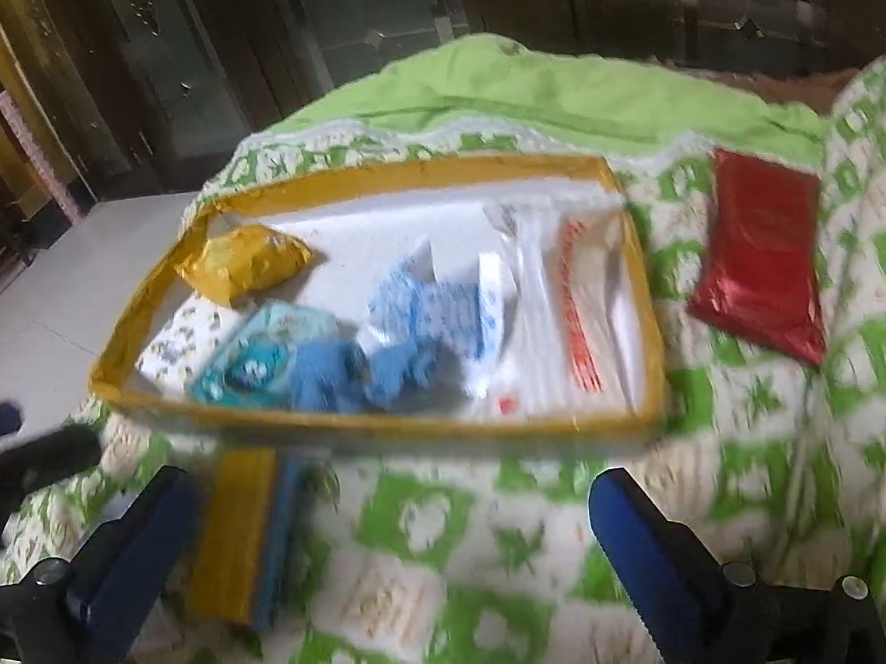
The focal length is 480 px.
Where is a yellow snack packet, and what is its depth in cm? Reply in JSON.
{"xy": [243, 260], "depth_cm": 28.1}
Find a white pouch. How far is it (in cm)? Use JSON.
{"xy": [564, 301], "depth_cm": 19.9}
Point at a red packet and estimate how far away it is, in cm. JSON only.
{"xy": [761, 254], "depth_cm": 19.4}
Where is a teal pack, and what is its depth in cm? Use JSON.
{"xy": [252, 366], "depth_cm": 25.2}
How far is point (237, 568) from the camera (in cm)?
17.1
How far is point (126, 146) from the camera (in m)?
1.808
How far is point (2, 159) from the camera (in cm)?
174.6
